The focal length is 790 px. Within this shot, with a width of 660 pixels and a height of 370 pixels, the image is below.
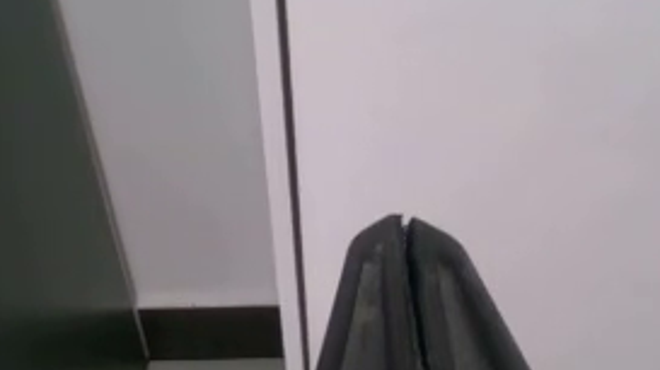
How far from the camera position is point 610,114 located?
1.184ft

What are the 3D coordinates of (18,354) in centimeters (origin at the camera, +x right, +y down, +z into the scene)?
(-21.2, 11.5, 53.7)

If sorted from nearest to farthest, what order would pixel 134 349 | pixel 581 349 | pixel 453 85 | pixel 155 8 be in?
pixel 453 85, pixel 581 349, pixel 155 8, pixel 134 349

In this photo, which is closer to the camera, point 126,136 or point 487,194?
point 487,194

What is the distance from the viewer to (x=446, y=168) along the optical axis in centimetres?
37.6

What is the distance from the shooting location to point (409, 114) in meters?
0.358

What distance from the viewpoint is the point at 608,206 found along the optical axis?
39.4cm

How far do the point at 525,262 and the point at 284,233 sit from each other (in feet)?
0.419

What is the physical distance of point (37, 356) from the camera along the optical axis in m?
0.571

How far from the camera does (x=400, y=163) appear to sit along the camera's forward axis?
1.227 feet

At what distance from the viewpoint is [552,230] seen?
1.319 ft

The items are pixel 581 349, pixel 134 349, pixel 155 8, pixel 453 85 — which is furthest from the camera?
pixel 134 349

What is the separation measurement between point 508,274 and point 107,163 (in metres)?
0.452

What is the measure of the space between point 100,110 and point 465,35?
1.509 feet

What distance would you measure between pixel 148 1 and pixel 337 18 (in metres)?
0.368

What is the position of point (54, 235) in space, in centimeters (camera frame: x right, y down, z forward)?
(-21.3, 4.0, 61.9)

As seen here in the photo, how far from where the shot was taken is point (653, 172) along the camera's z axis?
15.04 inches

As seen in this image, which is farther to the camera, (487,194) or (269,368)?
(269,368)

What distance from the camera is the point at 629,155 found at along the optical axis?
1.232 feet

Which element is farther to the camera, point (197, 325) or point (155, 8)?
point (197, 325)

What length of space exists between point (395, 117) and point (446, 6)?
5.4cm

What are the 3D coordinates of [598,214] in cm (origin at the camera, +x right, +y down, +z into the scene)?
(13.2, 1.5, 39.6)

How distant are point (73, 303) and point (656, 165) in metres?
0.470
